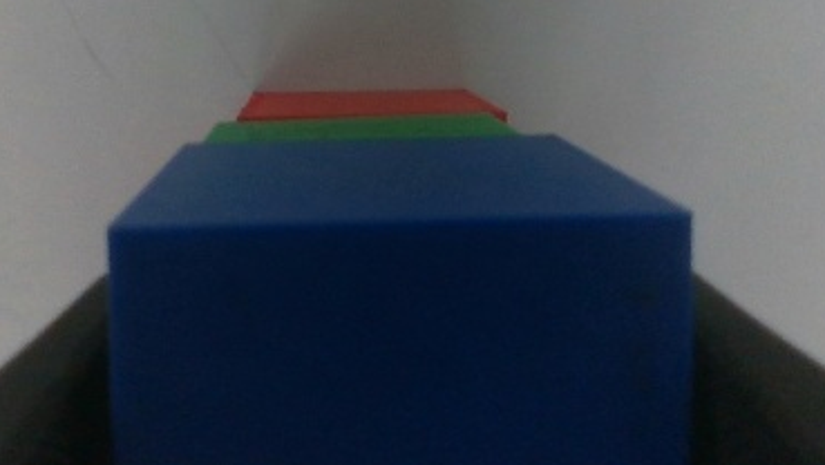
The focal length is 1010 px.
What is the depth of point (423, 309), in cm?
9.4
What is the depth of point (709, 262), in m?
0.24
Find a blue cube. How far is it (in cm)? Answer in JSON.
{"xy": [403, 302], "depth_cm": 9.4}
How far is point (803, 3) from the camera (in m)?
0.23
